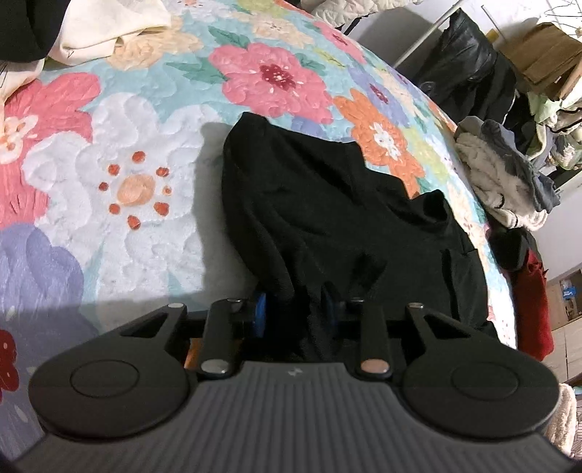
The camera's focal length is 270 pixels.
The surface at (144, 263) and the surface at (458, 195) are 49.4 centimeters apart.
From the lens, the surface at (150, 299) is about 12.4 centimeters away.
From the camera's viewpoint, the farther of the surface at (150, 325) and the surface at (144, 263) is the surface at (144, 263).
